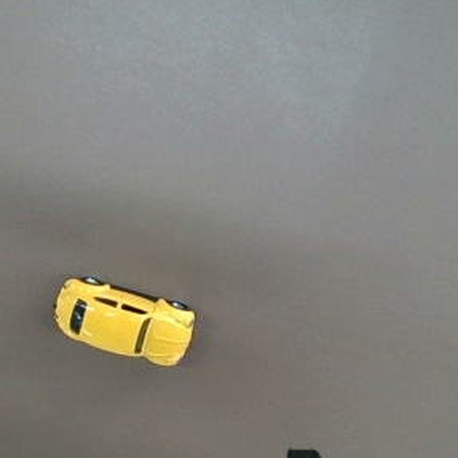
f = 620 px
**Question:** the car located at (126, 321), width
**Answer:** 4.8 cm

**Question:** What's the physical length of the car located at (126, 321)?
**Answer:** 10.5 cm

**Question:** Depth of the car located at (126, 321) from the viewer?
**Answer:** 45.2 cm

